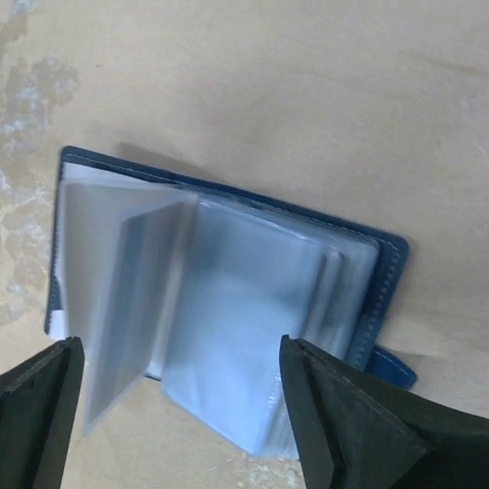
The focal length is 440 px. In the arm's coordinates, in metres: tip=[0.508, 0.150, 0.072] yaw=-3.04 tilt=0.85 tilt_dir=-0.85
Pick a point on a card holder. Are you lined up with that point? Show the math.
Card holder: at (199, 272)
Where the gripper would land if it went straight down: (230, 333)
Error right in the image ≈ -0.016 m
Error up in the image ≈ 0.024 m
Image right, in the arm's axes = (cos(yaw), sin(yaw)) = (cos(-3.04), sin(-3.04)) = (-0.995, -0.101)
Image up, in the arm's axes = (-sin(yaw), cos(yaw)) = (0.101, -0.995)
Move = error right × image right + error up × image up = -0.016 × (-0.995, -0.101) + 0.024 × (0.101, -0.995) = (0.018, -0.022) m
Goal = tip + move = (0.508, 0.150) + (0.018, -0.022) = (0.526, 0.128) m
Distance to move = √(0.018² + (-0.022)²) = 0.028 m
Lined up (within 0.02 m)? 0.028 ≥ 0.02, so no
